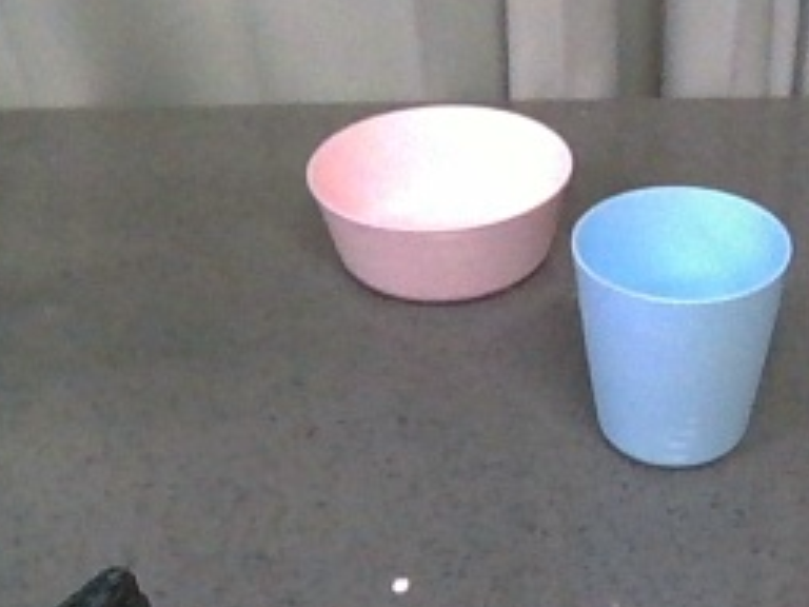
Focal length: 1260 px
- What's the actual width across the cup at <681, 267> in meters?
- 0.065 m
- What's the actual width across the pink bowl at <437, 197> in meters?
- 0.114 m
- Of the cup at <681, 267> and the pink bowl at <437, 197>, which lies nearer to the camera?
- the cup
